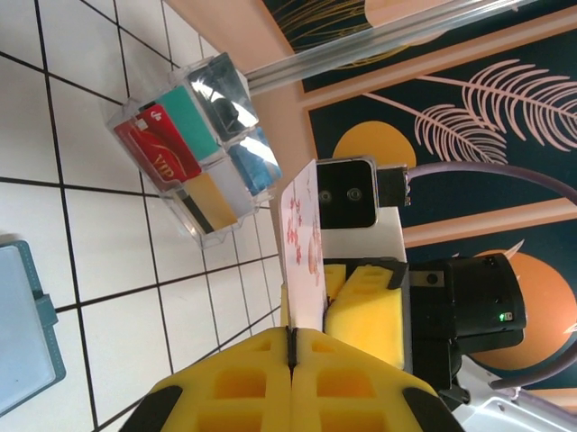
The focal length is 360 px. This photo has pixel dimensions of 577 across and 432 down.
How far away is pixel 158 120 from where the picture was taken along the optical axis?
37.2 centimetres

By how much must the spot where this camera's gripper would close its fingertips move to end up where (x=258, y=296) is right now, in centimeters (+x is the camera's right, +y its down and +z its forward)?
(-5.1, 10.2, 52.3)

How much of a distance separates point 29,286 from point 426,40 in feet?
2.664

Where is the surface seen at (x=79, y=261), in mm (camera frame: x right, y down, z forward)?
(-174, 36, 297)

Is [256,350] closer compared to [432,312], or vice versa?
[256,350]

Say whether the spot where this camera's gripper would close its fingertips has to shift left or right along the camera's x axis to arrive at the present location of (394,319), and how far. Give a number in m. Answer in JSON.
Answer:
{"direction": "right", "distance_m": 0.042}

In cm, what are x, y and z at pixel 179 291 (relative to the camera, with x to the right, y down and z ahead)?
(-12.5, 8.6, 41.6)

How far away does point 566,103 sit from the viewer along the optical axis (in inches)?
26.37

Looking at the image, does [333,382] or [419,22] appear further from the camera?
[419,22]

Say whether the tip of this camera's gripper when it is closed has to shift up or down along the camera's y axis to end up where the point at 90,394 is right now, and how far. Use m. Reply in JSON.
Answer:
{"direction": "down", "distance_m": 0.107}

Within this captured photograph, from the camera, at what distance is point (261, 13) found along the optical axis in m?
0.635

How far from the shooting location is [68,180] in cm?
30.2

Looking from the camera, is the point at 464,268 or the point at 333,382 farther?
the point at 464,268

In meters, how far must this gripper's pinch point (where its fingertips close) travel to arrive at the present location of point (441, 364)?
0.129

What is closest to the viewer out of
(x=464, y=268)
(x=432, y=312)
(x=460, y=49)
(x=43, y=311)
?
(x=432, y=312)

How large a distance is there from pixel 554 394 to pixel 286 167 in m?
0.697

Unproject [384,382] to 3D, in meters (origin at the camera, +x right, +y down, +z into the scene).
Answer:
(0.018, 0.030, 0.065)

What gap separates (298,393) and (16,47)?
352 mm

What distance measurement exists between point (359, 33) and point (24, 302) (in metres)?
0.764

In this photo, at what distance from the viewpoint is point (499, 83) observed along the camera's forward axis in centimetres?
70.6

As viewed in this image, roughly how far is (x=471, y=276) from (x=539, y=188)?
0.598 meters

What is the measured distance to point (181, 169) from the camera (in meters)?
0.411

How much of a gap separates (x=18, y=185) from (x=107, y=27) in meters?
0.224

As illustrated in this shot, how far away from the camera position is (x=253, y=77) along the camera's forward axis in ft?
2.724

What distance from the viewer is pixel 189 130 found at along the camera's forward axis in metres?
0.399

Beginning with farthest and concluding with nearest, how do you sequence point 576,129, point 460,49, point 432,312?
point 460,49 > point 576,129 > point 432,312

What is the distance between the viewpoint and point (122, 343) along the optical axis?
0.322 metres
